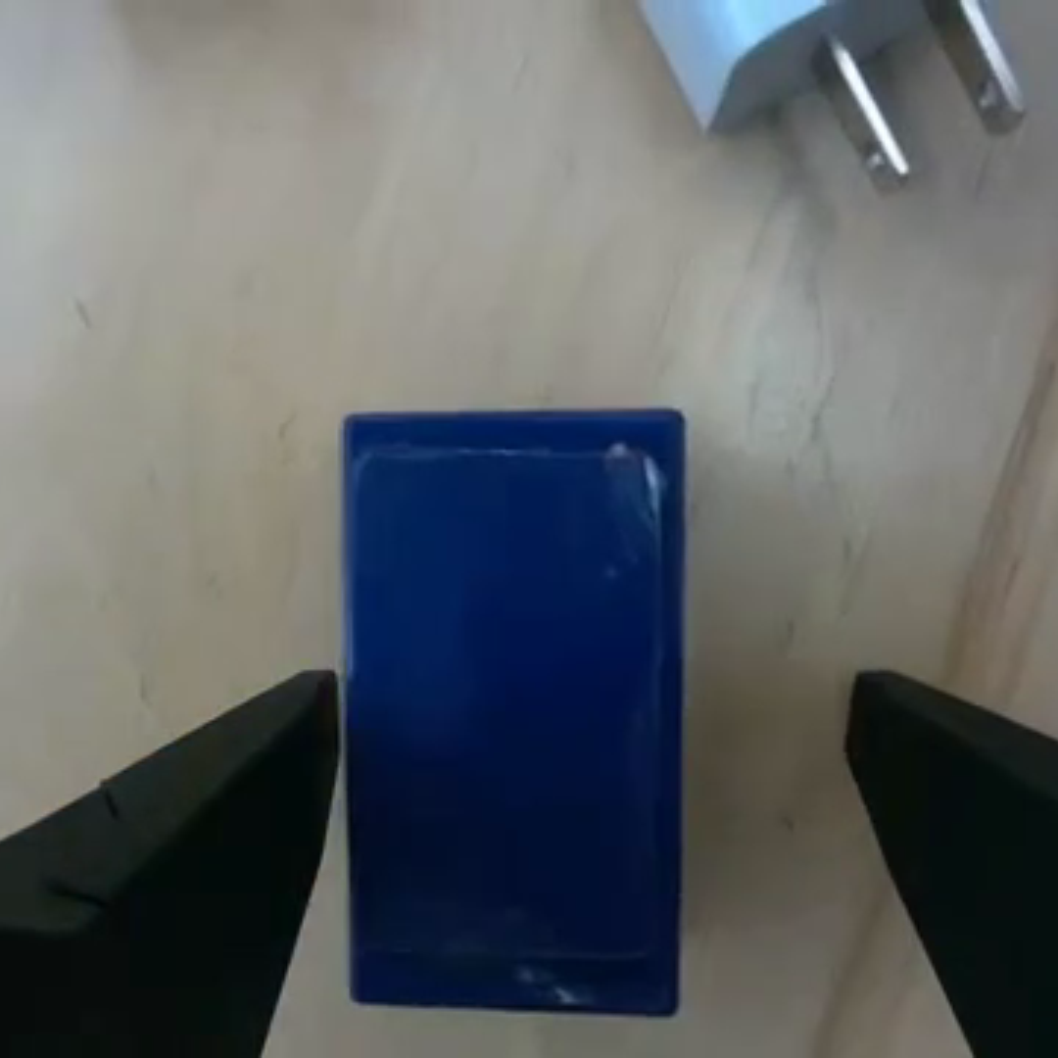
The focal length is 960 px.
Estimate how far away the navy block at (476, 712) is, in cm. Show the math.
Real span ≈ 3.3 cm
Edges: (342, 712), (683, 712)
Span in pixels = 683 − 342 = 341 px
Distance = focal length × real span ÷ span in pixels = 960 × 3.3 ÷ 341 = 9.3 cm
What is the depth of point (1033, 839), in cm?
7.5
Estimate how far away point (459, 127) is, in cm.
10.6
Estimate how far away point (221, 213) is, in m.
0.108
